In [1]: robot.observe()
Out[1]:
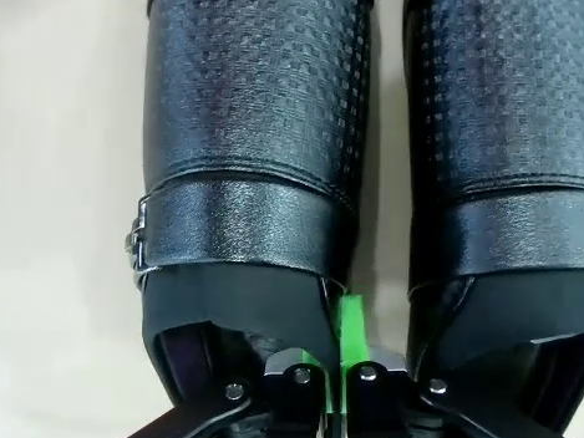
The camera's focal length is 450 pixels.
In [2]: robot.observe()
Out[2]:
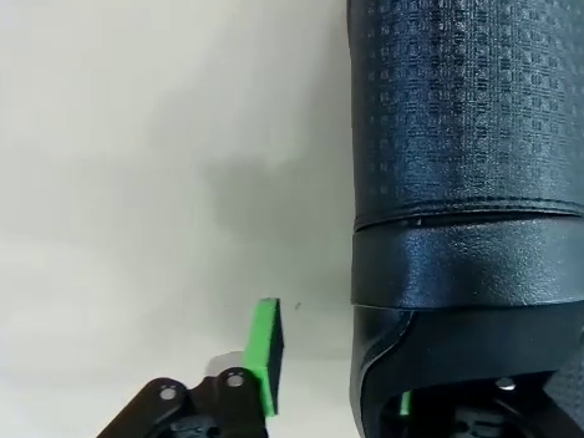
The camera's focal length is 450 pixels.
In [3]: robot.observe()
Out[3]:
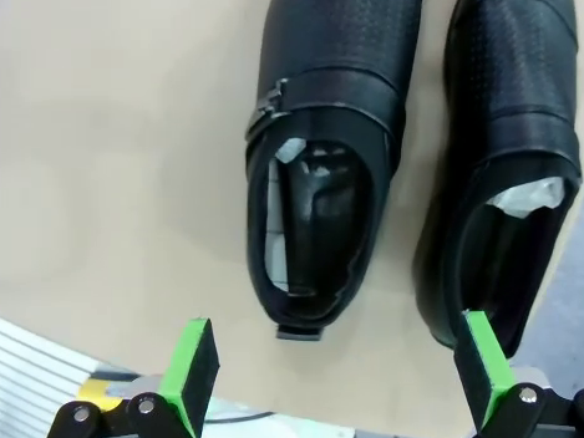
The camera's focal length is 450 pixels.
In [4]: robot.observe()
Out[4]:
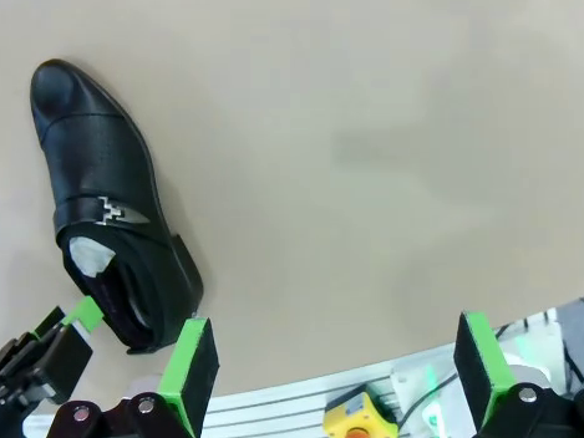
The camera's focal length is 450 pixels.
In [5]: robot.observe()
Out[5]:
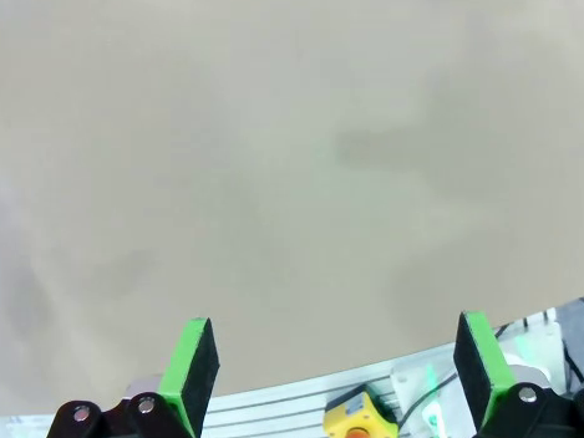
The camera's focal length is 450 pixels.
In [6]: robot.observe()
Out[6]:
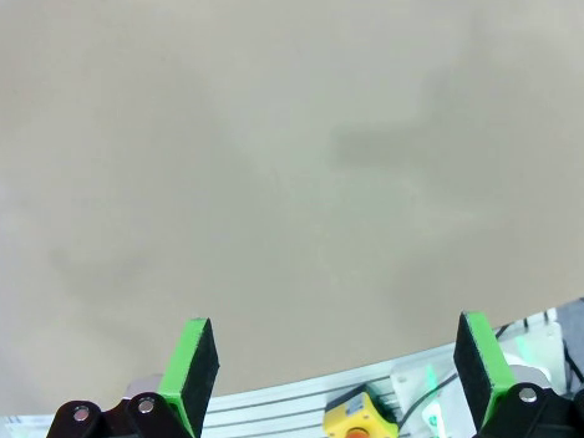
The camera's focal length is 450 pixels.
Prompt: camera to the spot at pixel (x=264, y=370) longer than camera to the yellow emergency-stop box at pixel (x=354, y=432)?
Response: Nope

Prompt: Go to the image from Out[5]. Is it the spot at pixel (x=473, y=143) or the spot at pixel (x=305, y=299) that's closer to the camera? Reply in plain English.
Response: The spot at pixel (x=473, y=143) is closer to the camera.

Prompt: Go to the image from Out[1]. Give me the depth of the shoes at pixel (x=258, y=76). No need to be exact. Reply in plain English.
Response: 12 cm, roughly.

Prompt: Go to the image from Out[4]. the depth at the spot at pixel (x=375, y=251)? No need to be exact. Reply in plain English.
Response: 39 cm.

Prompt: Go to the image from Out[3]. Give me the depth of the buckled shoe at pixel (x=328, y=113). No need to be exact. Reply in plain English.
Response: The buckled shoe at pixel (x=328, y=113) sits about 19 cm away.

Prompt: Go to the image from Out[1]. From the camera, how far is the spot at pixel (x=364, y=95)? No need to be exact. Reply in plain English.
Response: 14 cm.

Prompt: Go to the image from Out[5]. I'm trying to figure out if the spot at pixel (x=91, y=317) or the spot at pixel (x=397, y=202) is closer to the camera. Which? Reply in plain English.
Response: Closer: the spot at pixel (x=397, y=202)

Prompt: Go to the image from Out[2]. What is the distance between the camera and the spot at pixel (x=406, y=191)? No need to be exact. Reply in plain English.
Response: That's 11 cm.

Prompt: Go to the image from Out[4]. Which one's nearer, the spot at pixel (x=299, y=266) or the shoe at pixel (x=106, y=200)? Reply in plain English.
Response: Pretty sure it's the shoe at pixel (x=106, y=200).

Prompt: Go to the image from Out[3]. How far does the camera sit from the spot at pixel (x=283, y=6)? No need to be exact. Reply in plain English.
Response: Around 23 cm.

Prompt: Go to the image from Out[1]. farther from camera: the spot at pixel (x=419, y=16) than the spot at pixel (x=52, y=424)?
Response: Nope

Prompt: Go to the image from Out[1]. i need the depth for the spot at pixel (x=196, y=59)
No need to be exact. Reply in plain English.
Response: Its depth is about 12 cm.

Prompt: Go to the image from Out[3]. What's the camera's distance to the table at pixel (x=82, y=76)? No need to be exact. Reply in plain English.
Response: It's roughly 29 cm from the lens.

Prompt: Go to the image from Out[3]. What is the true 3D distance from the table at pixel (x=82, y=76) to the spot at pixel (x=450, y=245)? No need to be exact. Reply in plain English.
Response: I get 27 cm.

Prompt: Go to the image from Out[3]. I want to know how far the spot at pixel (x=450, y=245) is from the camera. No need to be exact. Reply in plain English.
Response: Looks like 22 cm.

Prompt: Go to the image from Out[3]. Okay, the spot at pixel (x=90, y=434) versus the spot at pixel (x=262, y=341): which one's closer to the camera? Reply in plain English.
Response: The spot at pixel (x=90, y=434).

